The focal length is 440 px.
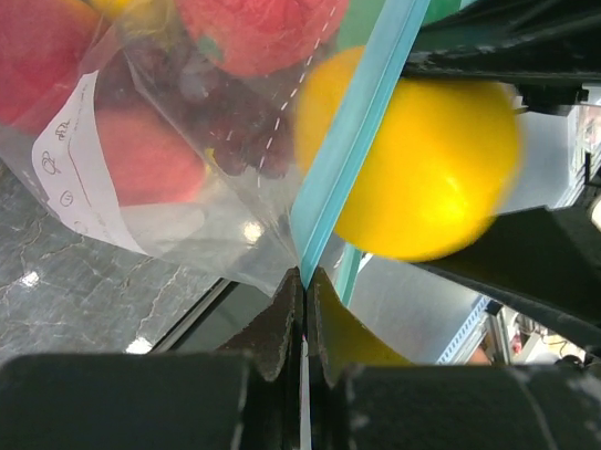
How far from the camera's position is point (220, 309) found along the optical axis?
0.41 m

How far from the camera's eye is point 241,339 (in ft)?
0.28

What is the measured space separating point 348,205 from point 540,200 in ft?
2.79

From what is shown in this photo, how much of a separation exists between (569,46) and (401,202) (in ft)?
0.20

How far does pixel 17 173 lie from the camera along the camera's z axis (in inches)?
10.57

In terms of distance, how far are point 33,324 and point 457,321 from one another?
2.167 ft

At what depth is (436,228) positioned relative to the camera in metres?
0.14

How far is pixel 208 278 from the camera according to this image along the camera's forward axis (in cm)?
38.9

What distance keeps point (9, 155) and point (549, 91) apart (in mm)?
416

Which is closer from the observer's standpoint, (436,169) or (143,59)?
(436,169)

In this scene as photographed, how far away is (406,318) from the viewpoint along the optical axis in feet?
2.10

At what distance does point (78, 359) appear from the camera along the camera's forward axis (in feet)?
0.11

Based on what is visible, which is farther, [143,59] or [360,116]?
[143,59]

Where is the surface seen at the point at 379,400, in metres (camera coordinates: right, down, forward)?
(0.006, 0.013, 0.032)

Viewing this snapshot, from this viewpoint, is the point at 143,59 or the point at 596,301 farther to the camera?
the point at 143,59

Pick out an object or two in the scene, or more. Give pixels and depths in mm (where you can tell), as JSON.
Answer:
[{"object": "red fruit", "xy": [261, 4]}, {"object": "zipper", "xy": [362, 121], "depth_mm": 122}]

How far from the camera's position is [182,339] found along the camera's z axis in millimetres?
391

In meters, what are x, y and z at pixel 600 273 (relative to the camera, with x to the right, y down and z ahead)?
(0.102, 0.016, 0.143)
